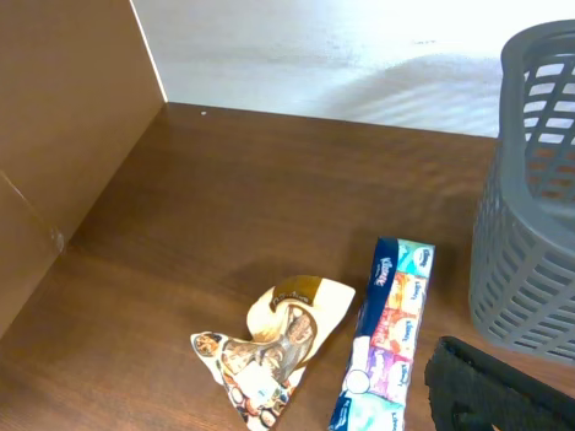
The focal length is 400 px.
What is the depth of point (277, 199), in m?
0.696
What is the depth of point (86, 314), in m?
0.629
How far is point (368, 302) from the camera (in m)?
0.502
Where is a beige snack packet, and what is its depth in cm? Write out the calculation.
Location: (256, 367)
Edges: (224, 387), (353, 295)
Size in pixels = sqrt((353 - 224)^2 + (387 - 295)^2) = 158 px
Actual size ≈ 20.2 cm
Distance from the camera = focal length * actual size / size in pixels = 400 * 20.2 / 158 = 51.1 cm
